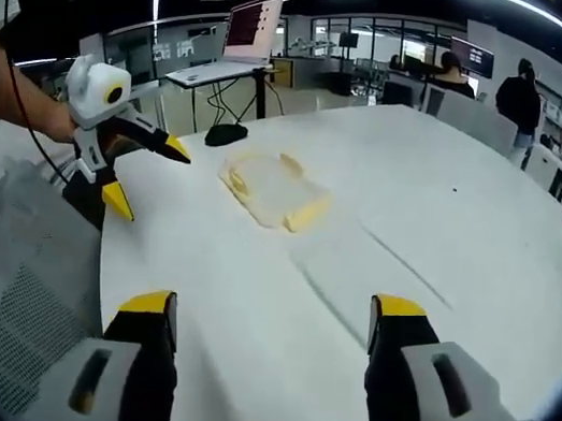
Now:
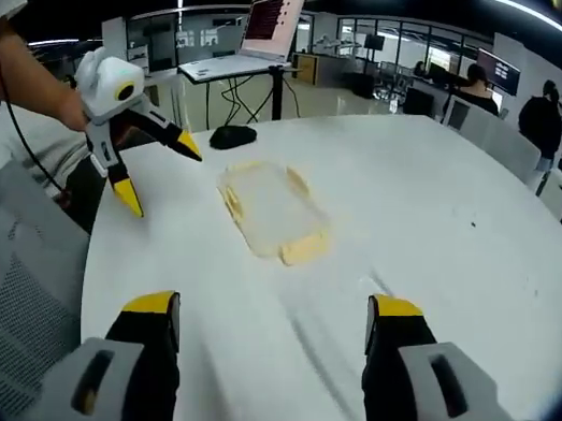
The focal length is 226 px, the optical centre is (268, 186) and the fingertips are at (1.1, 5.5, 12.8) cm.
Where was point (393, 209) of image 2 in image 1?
[382, 182]
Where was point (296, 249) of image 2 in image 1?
[298, 219]
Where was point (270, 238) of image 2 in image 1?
[274, 212]
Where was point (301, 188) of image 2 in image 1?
[296, 170]
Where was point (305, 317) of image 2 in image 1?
[315, 271]
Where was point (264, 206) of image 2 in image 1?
[265, 187]
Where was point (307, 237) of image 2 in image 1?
[308, 208]
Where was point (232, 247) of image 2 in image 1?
[241, 222]
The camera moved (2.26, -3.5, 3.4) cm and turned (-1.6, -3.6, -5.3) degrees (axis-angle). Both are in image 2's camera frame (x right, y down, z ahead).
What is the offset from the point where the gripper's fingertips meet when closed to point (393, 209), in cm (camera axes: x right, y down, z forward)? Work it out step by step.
Match in image 1: (382, 182)
Lens distortion: too large to triangulate
Depth by eye ≈ 31.5 cm
Right of the camera ≈ 19.6 cm
Down from the camera ≈ 3.7 cm
Offset = (right, down, depth) - fingertips = (19.6, 3.7, 31.5) - (1.1, 5.5, 12.8) = (18.5, -1.8, 18.7) cm
Would closing now pinch that exact spot? no
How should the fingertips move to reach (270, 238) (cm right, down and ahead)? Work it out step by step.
Match in image 1: (274, 212)
Lens distortion: small
Without the rotation = (274, 212) rotated by (1.6, 3.6, 5.3) degrees = (286, 207)
Parallax in y = 207 - 238 = -31 px
Pixels from centre = 207 - 186 = 21 px
Depth = (focal length · move down - pixels from centre · move ahead) / parallax = (226 · (-3.5) - 21 · 3.4) / (-31) = (-791 - 71.4) / (-31) = -862.4 / (-31) = 27.8 cm
Right of the camera ≈ 0.2 cm
Down from the camera ≈ 6.6 cm
Offset = (right, down, depth) - fingertips = (0.2, 6.6, 27.8) - (1.1, 5.5, 12.8) = (-0.9, 1.1, 15.0) cm
Would closing now pinch that exact spot? no
